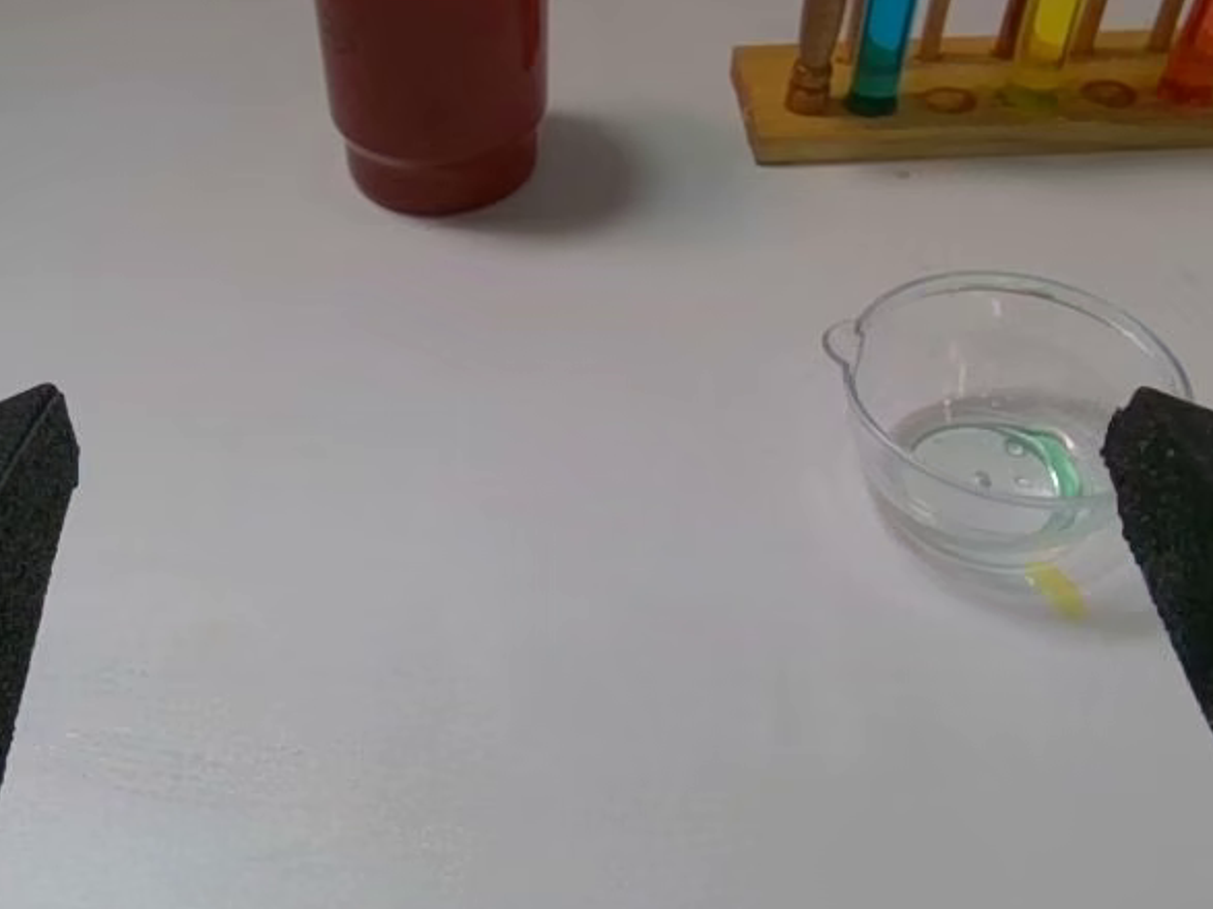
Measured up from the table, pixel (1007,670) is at 0.0 centimetres.
